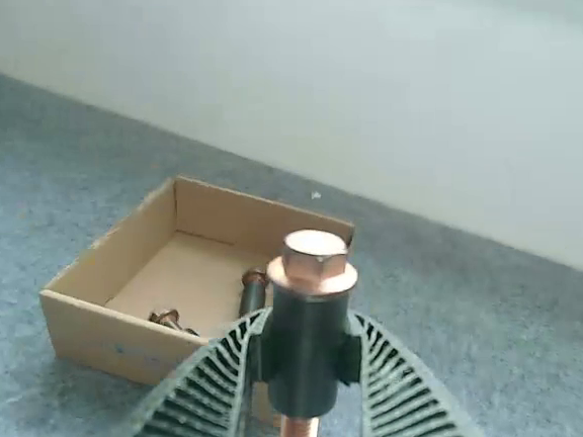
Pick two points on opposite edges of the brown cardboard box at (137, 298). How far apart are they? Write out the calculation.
Physical span: about 17.4 cm
Edges: (59, 356), (271, 202)
Span in the image = sqrt((271 - 59)^2 + (356 - 202)^2) = 262 px
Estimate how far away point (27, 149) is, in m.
0.473
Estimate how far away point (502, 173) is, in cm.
44.4
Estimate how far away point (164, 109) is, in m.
0.550
